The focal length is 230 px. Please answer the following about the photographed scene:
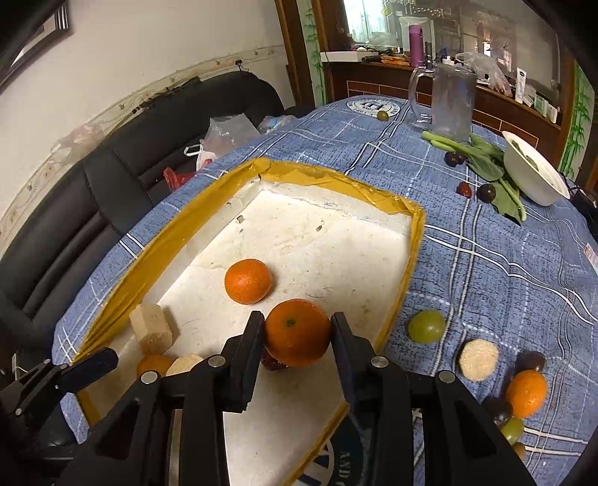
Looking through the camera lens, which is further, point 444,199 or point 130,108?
point 130,108

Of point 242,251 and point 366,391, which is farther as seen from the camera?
point 242,251

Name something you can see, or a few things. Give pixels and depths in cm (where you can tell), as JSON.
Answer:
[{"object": "glass jug", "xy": [450, 101]}, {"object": "pale cut chunk", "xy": [151, 334], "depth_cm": 13.9}, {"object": "white bowl", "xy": [532, 174]}]

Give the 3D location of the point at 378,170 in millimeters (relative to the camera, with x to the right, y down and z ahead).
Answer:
(100, -105, 251)

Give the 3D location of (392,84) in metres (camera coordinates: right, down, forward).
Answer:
(0.439, -0.779, 0.745)

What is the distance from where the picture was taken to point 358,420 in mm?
112

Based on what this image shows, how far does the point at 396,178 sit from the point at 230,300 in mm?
217

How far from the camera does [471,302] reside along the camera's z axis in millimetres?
142

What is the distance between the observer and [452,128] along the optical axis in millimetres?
274

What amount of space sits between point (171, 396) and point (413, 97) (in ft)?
1.483

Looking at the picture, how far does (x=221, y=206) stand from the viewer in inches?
8.72

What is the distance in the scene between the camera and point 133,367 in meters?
0.149

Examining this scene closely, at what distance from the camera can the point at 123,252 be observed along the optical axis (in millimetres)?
230

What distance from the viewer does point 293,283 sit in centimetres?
18.2

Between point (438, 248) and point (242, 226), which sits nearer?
point (438, 248)

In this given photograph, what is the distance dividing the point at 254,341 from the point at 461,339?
14.4 centimetres

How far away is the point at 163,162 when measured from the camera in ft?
2.495

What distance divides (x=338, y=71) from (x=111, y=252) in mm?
1227
